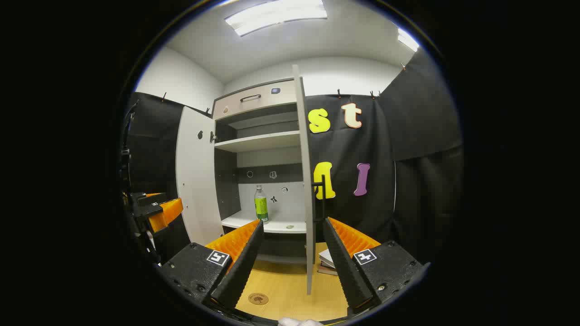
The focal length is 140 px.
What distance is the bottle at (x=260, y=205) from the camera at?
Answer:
65.1 centimeters.
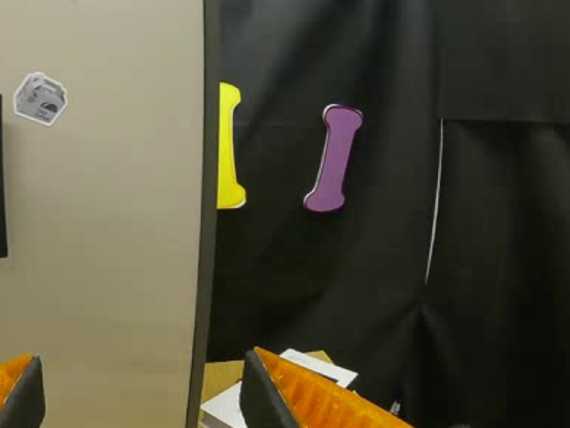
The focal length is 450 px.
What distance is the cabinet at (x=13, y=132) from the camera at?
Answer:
33.1 centimeters.
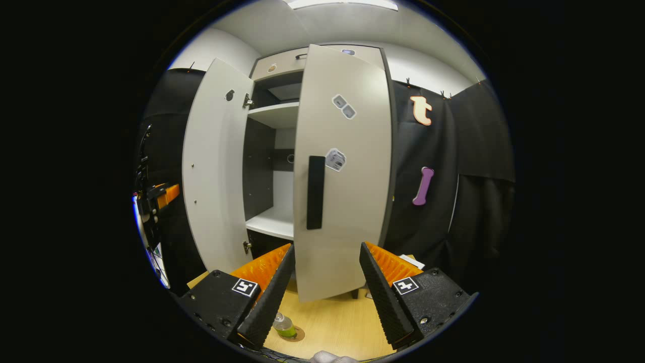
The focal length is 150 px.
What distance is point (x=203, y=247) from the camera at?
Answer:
31.6 centimeters.
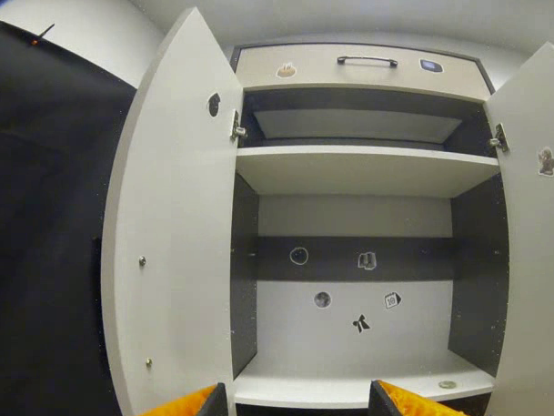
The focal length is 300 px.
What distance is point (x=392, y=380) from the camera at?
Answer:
43.2 centimeters.
